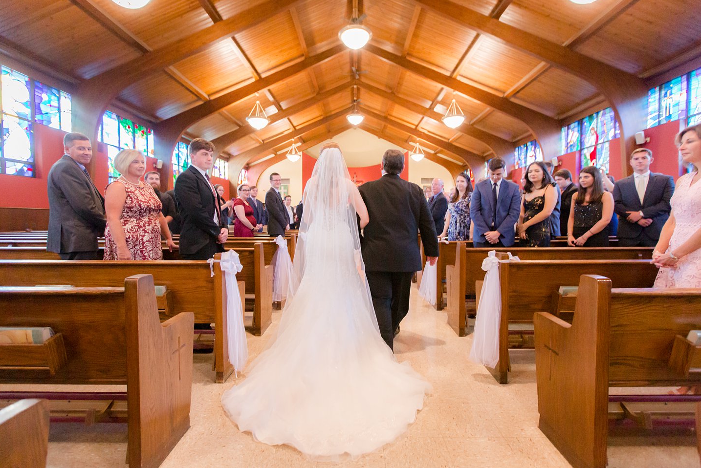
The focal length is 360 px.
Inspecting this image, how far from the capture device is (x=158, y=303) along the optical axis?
2127 millimetres

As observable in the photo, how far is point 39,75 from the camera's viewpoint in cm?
585

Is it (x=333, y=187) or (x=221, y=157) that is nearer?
(x=333, y=187)

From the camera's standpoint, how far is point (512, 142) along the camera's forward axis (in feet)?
38.0

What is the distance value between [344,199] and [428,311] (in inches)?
86.1

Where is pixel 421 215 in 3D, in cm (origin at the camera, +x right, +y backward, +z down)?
(50, -255, -13)

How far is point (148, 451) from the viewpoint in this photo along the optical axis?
4.59ft

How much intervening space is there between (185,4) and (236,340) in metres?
5.53

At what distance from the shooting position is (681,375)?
1.35 metres

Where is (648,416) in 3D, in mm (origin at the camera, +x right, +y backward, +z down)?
(1287, -1574, 787)

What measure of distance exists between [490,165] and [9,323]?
3456 millimetres

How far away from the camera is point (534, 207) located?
11.0ft

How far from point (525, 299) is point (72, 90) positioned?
7.93 metres

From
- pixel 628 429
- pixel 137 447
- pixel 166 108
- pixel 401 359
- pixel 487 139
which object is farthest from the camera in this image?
pixel 487 139

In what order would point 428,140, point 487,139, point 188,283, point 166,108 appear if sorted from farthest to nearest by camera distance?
point 428,140
point 487,139
point 166,108
point 188,283

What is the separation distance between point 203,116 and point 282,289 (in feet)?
21.5

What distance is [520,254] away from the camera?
280 centimetres

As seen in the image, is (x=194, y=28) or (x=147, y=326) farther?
(x=194, y=28)

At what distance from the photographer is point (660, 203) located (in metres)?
3.20

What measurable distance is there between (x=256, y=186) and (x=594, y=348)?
51.3 ft

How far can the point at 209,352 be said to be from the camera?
2.78 meters

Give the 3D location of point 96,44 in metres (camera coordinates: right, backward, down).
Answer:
(-4.02, -5.70, -3.00)

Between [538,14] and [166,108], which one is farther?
[166,108]
